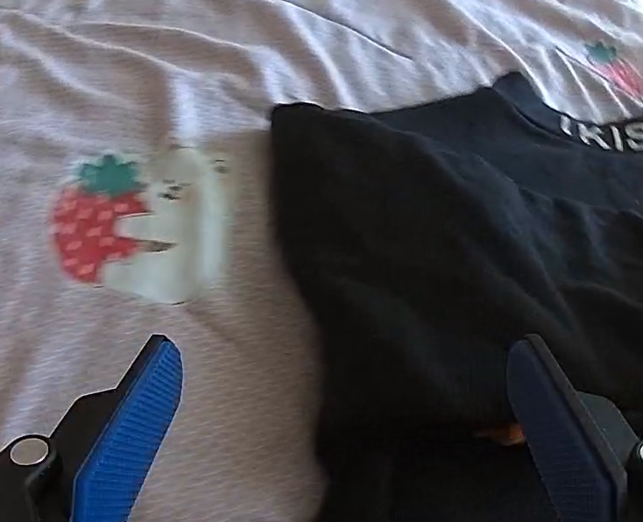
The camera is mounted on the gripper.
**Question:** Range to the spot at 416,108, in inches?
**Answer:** It's about 11.6 in away.

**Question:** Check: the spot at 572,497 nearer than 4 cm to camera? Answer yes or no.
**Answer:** No.

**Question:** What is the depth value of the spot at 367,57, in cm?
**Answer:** I'd estimate 32.6 cm.

